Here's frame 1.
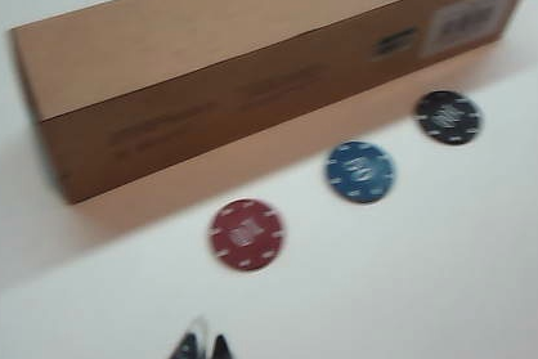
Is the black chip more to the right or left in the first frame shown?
Right.
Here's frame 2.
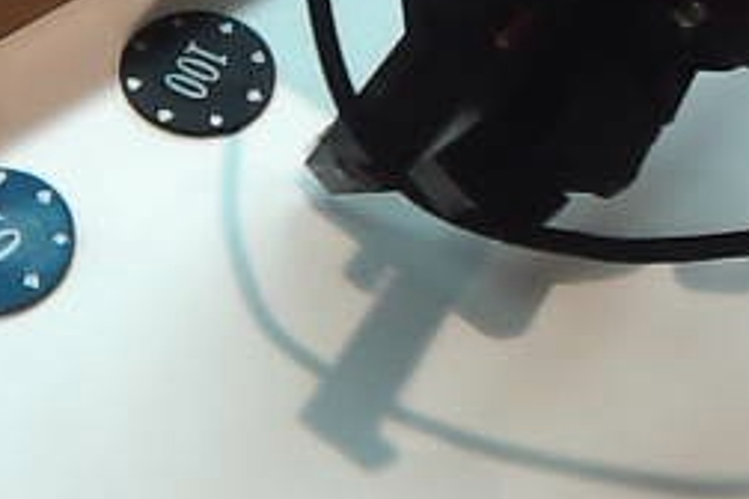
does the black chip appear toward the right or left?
Left.
